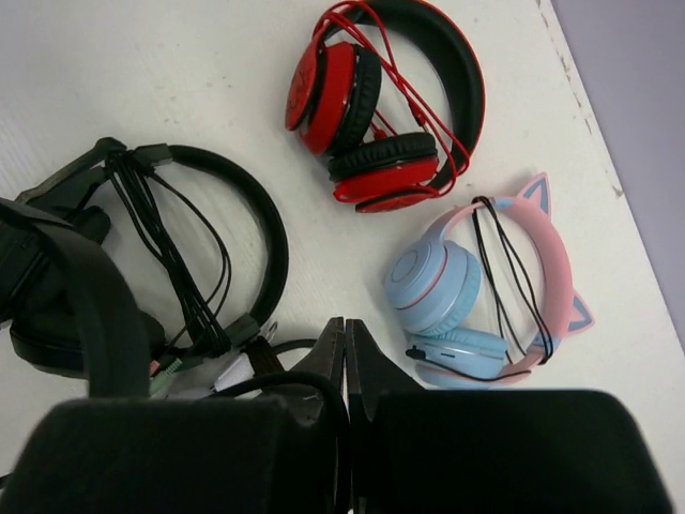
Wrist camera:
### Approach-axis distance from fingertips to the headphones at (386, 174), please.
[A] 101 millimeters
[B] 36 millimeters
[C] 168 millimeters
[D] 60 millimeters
[C]

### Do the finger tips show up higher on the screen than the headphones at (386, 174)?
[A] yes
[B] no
[B]

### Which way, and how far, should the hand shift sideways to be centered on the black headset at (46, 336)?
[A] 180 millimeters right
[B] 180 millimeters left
[B]

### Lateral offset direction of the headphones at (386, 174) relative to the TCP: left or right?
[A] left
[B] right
[B]

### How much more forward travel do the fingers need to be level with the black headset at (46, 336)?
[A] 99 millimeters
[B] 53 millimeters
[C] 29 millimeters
[B]

